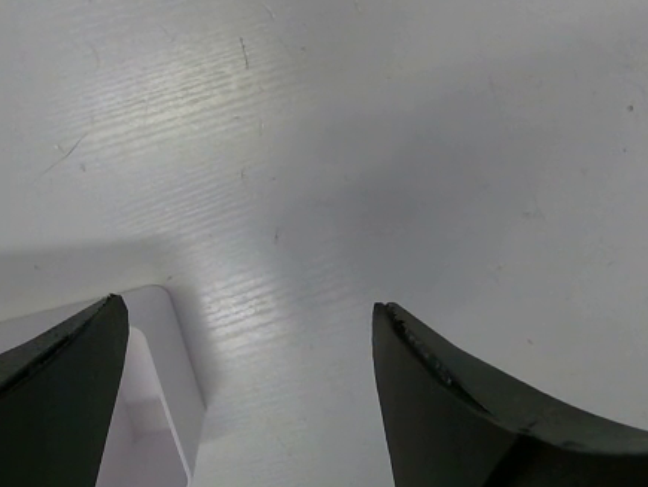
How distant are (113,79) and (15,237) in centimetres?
10.8

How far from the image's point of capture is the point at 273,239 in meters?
0.333

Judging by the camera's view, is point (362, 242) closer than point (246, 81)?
No

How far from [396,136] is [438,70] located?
4.1cm

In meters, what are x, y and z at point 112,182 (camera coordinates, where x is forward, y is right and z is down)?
(0.319, -0.119, -0.034)

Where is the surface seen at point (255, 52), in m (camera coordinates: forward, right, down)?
(0.310, -0.037, -0.102)

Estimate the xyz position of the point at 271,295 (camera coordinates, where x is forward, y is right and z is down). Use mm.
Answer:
(340, -31, 30)

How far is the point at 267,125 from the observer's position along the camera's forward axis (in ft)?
1.046

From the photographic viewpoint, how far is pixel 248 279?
0.337 m

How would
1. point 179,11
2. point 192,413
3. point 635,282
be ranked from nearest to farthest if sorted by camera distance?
point 179,11
point 192,413
point 635,282

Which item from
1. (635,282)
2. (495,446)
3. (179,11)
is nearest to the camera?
(495,446)

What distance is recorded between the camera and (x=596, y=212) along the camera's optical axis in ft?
1.126

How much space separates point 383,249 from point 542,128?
0.109 m

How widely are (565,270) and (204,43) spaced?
0.241 m

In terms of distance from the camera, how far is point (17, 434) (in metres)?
0.085

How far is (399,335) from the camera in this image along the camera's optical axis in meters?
0.125

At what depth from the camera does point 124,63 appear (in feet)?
1.003

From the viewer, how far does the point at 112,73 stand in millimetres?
306

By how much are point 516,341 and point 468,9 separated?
19.1cm

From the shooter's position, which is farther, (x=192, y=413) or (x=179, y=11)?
(x=192, y=413)

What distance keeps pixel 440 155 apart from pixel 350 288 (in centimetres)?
9.0

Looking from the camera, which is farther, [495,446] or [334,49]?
[334,49]

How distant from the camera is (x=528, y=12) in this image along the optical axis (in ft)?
1.038
